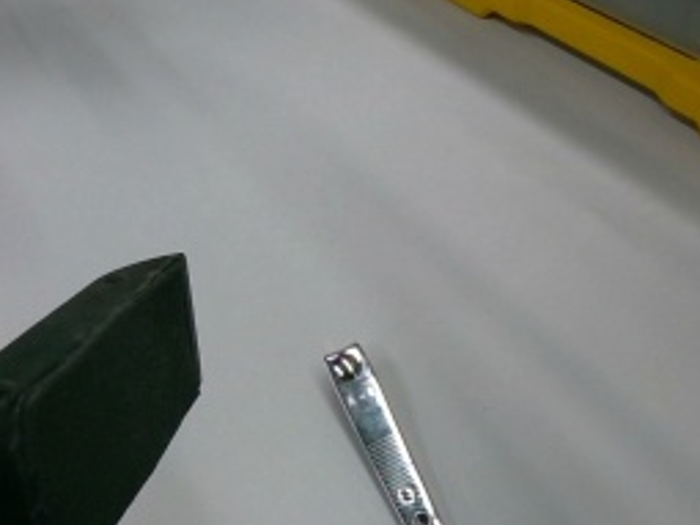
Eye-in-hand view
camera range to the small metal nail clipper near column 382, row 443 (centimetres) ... 16.7
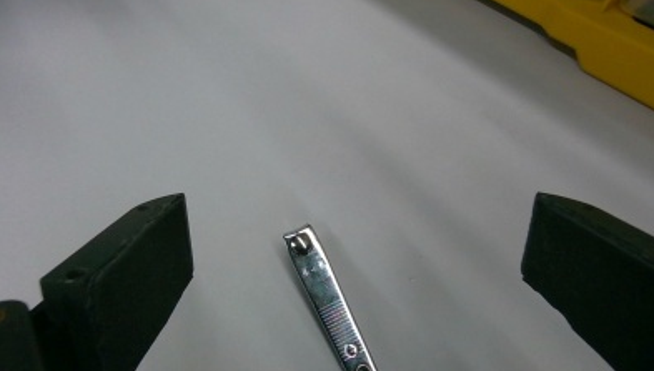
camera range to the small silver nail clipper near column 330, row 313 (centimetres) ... 12.4
